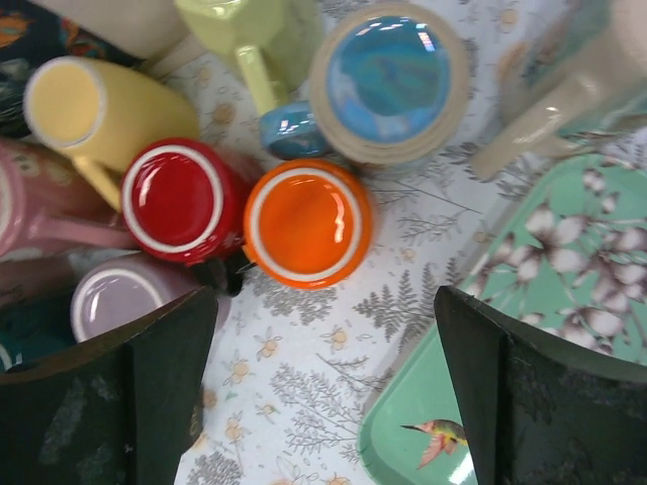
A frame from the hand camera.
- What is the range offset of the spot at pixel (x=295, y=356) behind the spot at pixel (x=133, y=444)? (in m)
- 0.253 metres
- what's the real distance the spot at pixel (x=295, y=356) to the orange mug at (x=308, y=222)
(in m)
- 0.146 metres
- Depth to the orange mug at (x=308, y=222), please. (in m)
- 0.245 metres
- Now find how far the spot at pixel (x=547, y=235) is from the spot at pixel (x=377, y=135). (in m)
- 0.175 metres
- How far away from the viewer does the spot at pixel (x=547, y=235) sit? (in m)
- 0.298 metres
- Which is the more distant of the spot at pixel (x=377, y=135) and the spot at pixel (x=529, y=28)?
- the spot at pixel (x=529, y=28)
